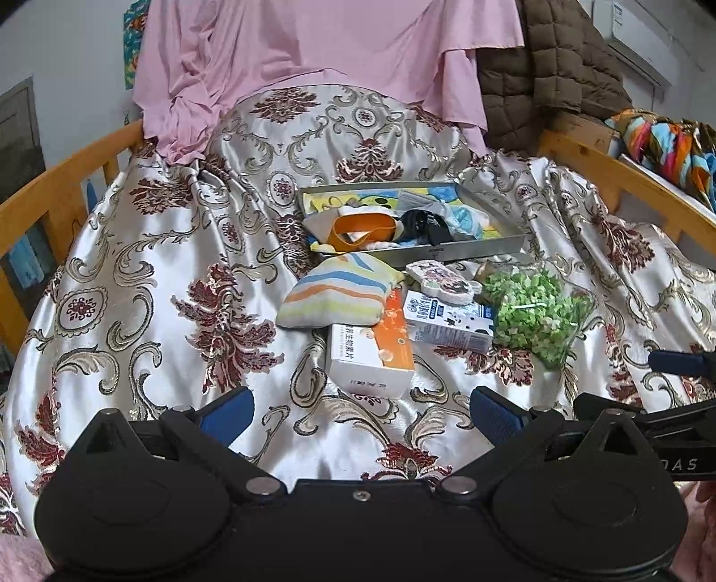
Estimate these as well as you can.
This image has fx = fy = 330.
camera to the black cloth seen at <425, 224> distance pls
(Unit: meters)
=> About 0.483 meters from the camera.
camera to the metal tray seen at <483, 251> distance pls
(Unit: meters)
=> About 0.510 meters from the camera.
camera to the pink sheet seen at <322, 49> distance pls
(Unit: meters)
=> About 0.828 meters from the camera.
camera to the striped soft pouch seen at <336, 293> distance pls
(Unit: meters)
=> About 0.325 meters from the camera.
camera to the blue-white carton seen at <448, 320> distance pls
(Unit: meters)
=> About 0.379 meters from the camera.
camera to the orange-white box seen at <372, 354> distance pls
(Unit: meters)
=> About 0.295 meters from the camera.
